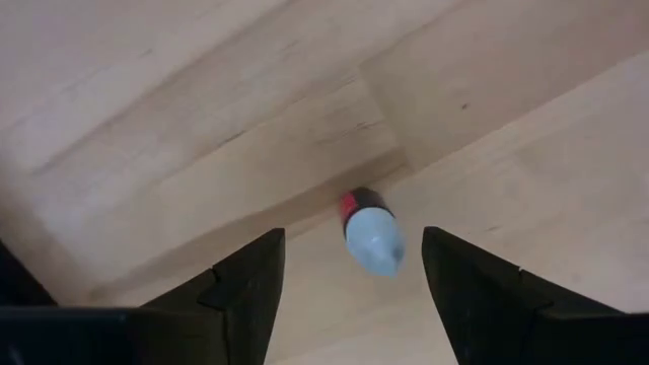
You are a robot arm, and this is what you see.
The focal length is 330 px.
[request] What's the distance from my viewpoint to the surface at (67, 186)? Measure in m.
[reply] 0.134 meters
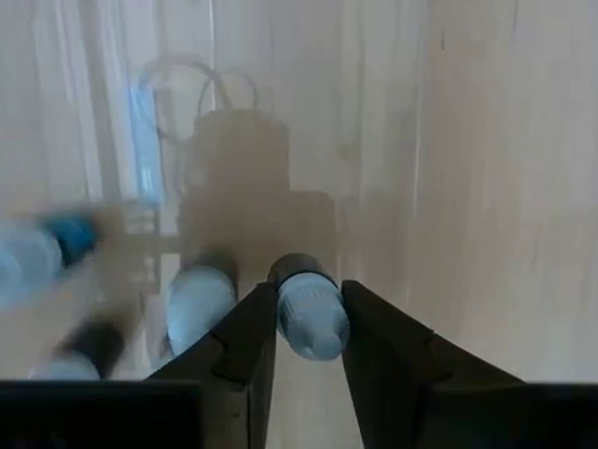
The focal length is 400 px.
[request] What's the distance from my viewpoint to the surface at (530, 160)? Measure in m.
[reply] 0.149 meters
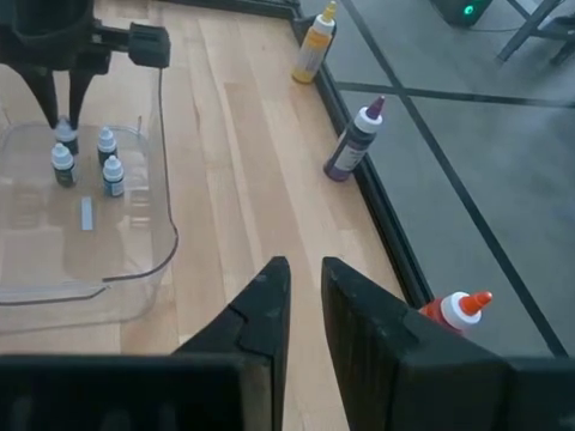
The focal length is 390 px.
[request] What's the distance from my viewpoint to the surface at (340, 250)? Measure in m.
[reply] 0.438 meters
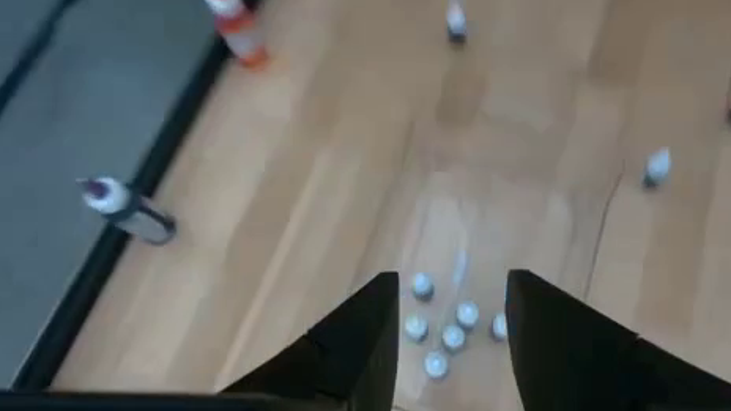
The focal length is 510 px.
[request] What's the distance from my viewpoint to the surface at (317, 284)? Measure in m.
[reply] 0.483 meters
